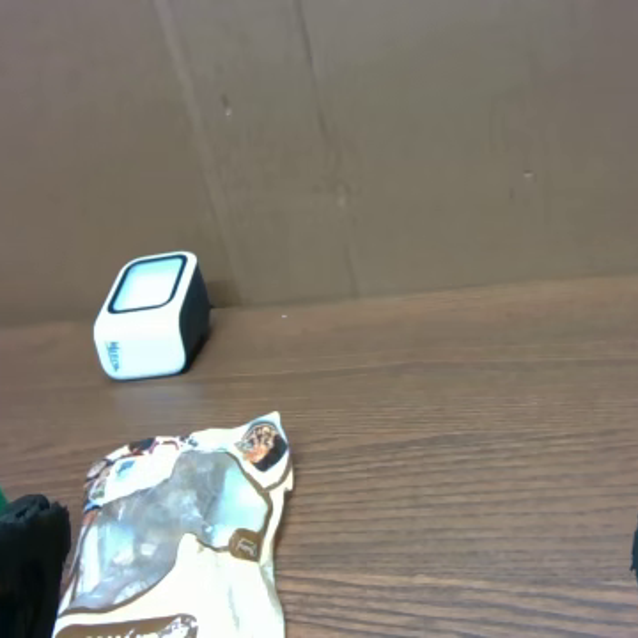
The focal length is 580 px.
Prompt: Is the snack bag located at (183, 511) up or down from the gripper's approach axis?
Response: Down.

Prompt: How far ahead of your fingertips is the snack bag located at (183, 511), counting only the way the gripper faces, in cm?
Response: 19.0cm.

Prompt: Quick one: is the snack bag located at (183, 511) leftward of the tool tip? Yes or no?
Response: Yes.

